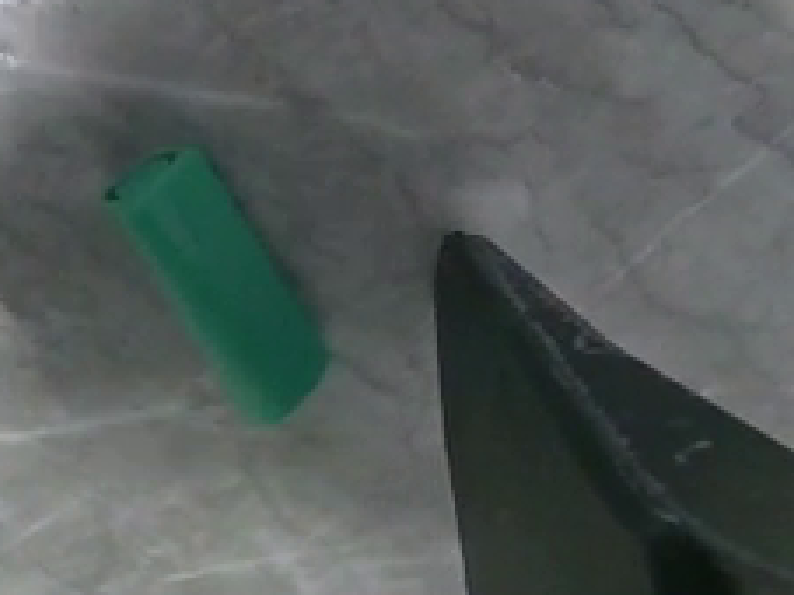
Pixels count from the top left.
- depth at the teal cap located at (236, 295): 151 millimeters.
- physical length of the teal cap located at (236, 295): 33 millimeters.
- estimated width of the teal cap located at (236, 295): 12 millimeters.
